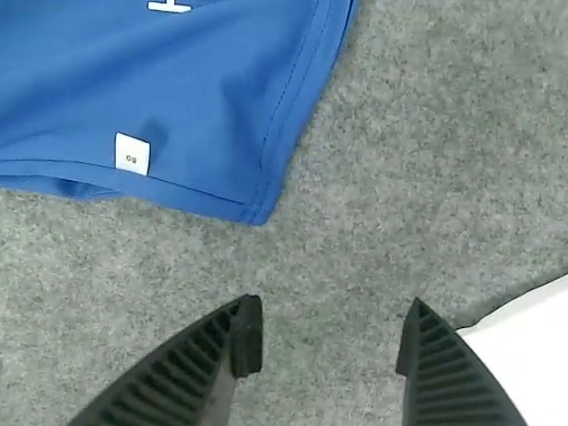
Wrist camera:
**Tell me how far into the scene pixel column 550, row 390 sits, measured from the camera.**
274 millimeters

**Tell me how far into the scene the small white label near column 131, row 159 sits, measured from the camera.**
240 millimeters

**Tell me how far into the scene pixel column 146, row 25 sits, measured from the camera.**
238 millimeters

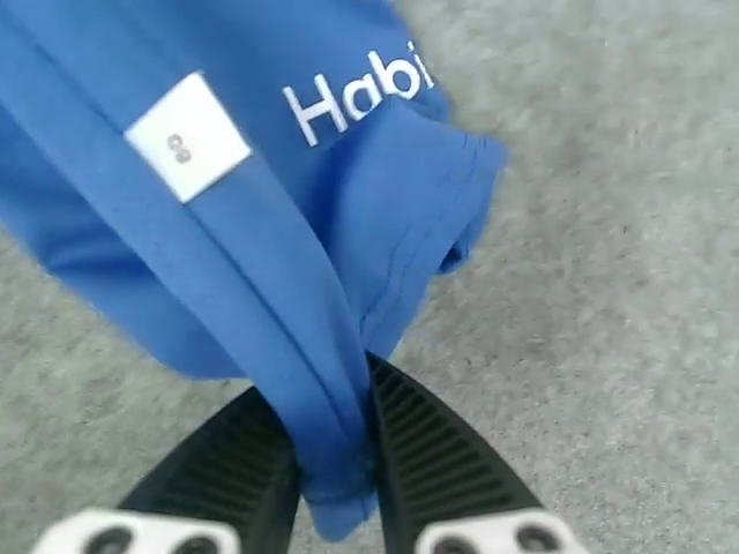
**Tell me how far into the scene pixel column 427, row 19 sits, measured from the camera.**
194 millimeters

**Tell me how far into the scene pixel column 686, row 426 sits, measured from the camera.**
297 millimeters

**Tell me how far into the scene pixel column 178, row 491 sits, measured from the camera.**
83 millimeters

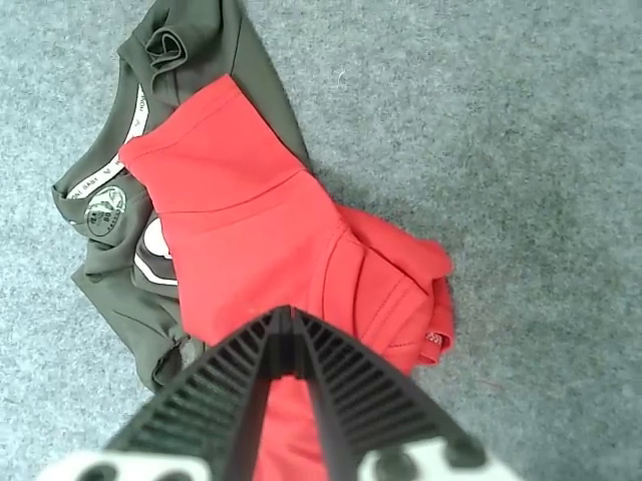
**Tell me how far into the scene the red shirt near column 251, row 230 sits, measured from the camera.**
262 millimeters

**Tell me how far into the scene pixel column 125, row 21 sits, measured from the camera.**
342 millimeters

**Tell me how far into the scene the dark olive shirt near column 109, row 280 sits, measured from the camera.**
301 millimeters

